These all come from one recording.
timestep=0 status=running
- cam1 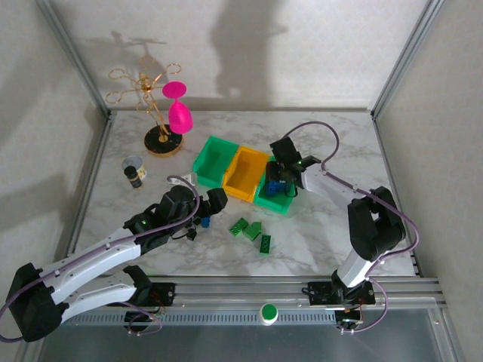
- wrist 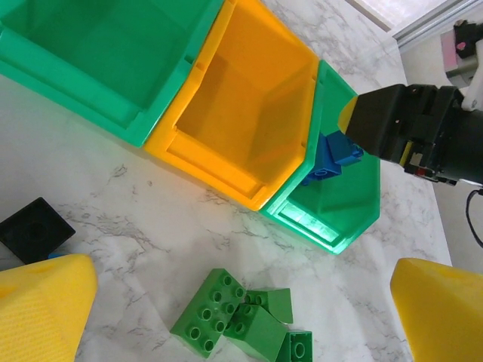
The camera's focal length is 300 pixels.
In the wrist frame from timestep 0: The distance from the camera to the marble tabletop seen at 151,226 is 25 centimetres.
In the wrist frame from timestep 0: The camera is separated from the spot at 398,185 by 53 centimetres.
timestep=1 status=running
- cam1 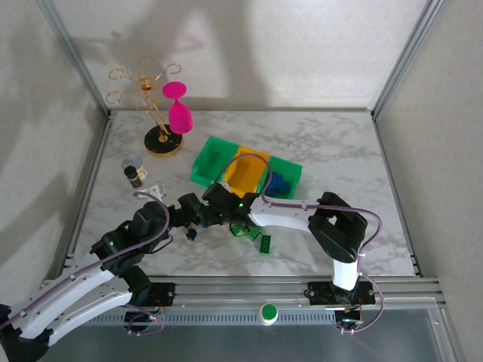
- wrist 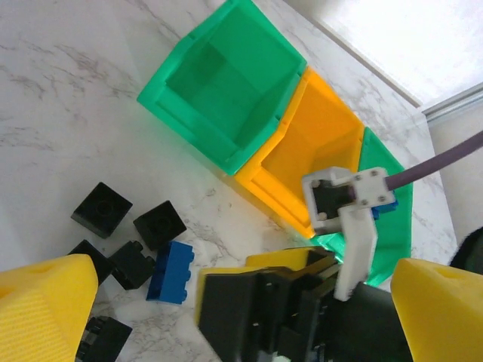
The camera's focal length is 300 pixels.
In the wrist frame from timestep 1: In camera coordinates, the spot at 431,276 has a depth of 8 centimetres.
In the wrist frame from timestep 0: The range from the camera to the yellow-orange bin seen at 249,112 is 35 centimetres.
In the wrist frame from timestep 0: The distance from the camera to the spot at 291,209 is 29 centimetres.
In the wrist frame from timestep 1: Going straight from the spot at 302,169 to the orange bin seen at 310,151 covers 4 centimetres.
